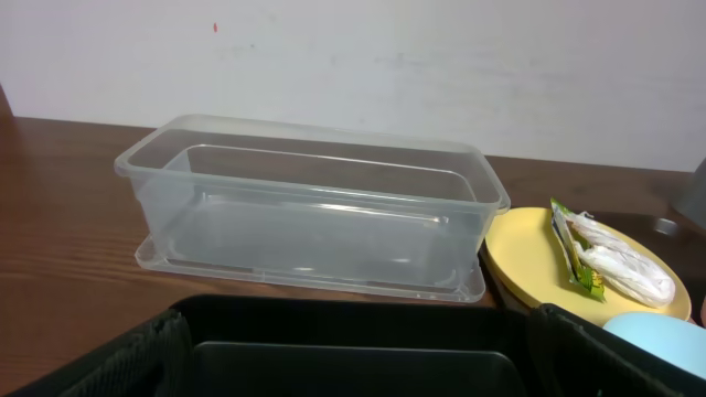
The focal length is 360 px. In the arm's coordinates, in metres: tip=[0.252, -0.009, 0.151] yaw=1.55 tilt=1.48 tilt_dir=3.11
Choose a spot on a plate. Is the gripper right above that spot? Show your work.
Plate: pixel (530, 259)
Where the gripper would land: below the image
Offset right in the image ~ 0.207 m
Offset up in the image ~ 0.231 m
Image right, in the arm's axes = (cos(yaw), sin(yaw)) = (cos(1.55), sin(1.55)) = (0.021, 1.000)
Image up, in the arm's axes = (-sin(yaw), cos(yaw)) = (-1.000, 0.021)
Move = offset right * image right + offset up * image up = 0.207 * (0.021, 1.000) + 0.231 * (-1.000, 0.021) = (-0.227, 0.212) m
New position = tip + move = (0.252, -0.009) + (-0.227, 0.212) = (0.025, 0.203) m
Distance to move = sqrt((-0.227)**2 + 0.212**2) = 0.311 m
Lined up (within 0.02 m)? 0.311 >= 0.02, so no
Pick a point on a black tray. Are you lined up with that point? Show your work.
Black tray: pixel (343, 342)
Where the gripper would land: below the image
Offset right in the image ~ 0.011 m
Offset up in the image ~ 0.112 m
Image right, in the arm's axes = (cos(yaw), sin(yaw)) = (cos(1.55), sin(1.55)) = (0.021, 1.000)
Image up, in the arm's axes = (-sin(yaw), cos(yaw)) = (-1.000, 0.021)
Move = offset right * image right + offset up * image up = 0.011 * (0.021, 1.000) + 0.112 * (-1.000, 0.021) = (-0.112, 0.013) m
New position = tip + move = (0.252, -0.009) + (-0.112, 0.013) = (0.140, 0.004) m
Distance to move = sqrt((-0.112)**2 + 0.013**2) = 0.113 m
Lined up (within 0.02 m)? 0.113 >= 0.02, so no
